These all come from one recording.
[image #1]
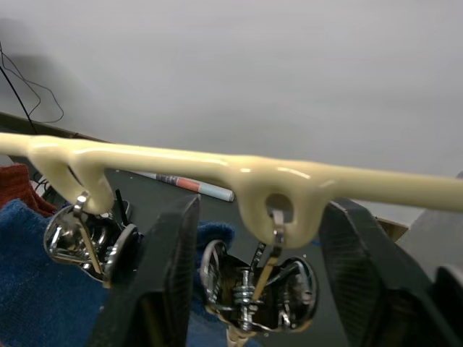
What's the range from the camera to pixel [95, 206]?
Roughly 3.7 inches.
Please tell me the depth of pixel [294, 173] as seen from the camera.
Roughly 2.8 inches.
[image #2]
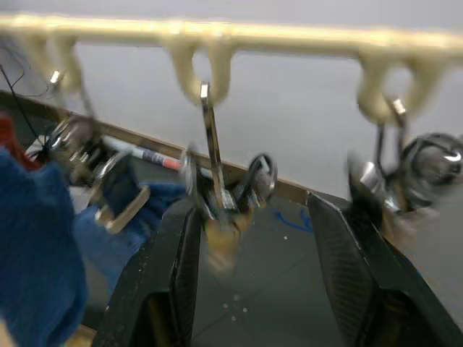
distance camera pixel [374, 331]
That's 2.5 inches.
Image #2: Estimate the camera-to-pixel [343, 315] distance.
It's 2.9 inches away.
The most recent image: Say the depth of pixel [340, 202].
Looks like 3.6 inches.
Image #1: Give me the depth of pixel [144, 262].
Its depth is about 2.6 inches.
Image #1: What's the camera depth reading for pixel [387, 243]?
Maybe 2.6 inches.
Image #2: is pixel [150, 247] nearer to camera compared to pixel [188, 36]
yes
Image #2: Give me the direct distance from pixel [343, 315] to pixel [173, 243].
My estimate is 1.9 inches.
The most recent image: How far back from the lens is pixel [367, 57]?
Pixel [367, 57] sits about 3.4 inches away.
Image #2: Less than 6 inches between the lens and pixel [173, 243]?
yes
